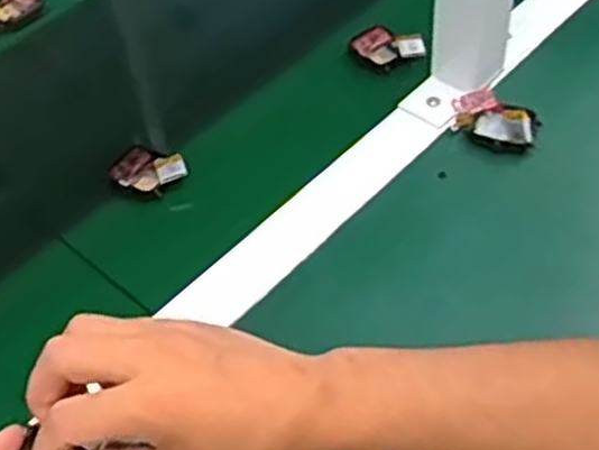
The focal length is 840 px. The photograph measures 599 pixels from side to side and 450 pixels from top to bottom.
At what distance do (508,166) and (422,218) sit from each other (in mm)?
70

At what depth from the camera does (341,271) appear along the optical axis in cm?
52.8

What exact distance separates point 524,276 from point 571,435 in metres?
0.156

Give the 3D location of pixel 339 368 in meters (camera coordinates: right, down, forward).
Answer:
(0.019, 0.068, 0.402)

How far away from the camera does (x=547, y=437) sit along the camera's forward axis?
382 mm

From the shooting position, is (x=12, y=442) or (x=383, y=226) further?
(x=383, y=226)

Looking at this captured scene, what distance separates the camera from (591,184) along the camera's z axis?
556mm

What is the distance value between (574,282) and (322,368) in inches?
7.73

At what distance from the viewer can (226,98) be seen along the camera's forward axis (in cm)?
92.1

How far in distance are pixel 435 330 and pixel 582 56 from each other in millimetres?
257

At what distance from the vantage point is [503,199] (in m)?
0.542

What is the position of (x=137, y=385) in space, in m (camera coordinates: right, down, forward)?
(-0.070, 0.069, 0.371)

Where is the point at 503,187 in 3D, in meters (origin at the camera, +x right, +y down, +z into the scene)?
(0.133, -0.024, 0.546)

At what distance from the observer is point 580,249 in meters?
0.524

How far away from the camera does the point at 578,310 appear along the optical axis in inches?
19.93

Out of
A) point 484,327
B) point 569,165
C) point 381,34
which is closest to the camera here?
point 484,327

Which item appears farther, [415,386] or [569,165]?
[569,165]

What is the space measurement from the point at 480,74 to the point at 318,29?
0.943 feet

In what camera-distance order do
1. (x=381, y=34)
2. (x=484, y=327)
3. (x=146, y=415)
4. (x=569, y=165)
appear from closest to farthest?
(x=146, y=415), (x=484, y=327), (x=569, y=165), (x=381, y=34)

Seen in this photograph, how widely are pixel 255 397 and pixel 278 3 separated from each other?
540 millimetres

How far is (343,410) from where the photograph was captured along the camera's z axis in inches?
15.30

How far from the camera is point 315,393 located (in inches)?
15.41

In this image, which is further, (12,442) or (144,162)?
(144,162)
